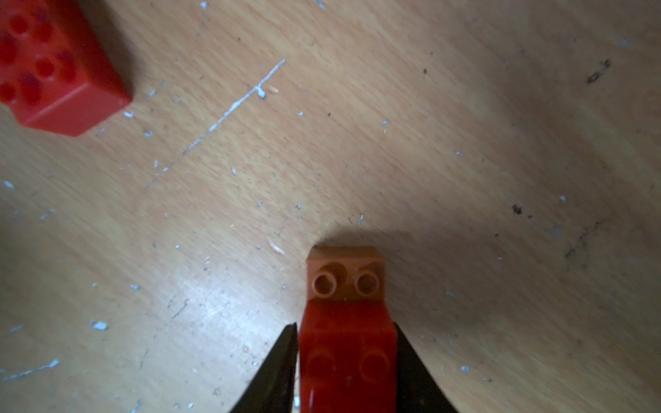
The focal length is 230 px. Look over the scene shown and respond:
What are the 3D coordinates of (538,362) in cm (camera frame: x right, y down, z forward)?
(10.2, 7.4, 11.5)

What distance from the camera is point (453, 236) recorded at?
111 mm

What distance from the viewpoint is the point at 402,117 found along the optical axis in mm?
108

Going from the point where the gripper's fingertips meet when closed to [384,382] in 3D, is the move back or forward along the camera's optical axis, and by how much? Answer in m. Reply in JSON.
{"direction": "back", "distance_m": 0.022}

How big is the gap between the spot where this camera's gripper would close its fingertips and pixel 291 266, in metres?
0.035

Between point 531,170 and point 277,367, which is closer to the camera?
point 277,367

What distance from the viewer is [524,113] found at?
109 millimetres

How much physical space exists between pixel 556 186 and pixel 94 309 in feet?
0.751

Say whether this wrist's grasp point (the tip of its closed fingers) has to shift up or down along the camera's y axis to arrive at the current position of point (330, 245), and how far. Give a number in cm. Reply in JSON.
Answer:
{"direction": "up", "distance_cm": 3.2}

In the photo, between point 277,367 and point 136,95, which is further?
point 136,95

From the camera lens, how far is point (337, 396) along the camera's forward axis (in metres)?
0.073

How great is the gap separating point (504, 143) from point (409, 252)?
66 mm

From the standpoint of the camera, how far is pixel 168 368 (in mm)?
113

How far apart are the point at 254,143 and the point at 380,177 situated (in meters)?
0.061

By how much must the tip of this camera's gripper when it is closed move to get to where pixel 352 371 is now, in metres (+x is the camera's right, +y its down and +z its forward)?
(0.005, -0.001, -0.022)

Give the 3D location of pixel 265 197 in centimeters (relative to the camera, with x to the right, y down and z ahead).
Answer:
(-3.3, -0.3, 10.9)

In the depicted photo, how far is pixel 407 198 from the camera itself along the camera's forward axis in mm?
110

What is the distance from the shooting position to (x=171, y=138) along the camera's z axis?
4.23 inches

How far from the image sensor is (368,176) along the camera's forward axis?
0.359ft

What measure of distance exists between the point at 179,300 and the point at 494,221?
0.156m

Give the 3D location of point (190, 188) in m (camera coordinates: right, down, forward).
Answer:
(-0.068, -0.007, 0.109)

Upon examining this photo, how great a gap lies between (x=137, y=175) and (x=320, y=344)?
0.109 meters

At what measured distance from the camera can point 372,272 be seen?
0.089m

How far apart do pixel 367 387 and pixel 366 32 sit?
0.432ft

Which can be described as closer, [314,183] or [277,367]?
[277,367]
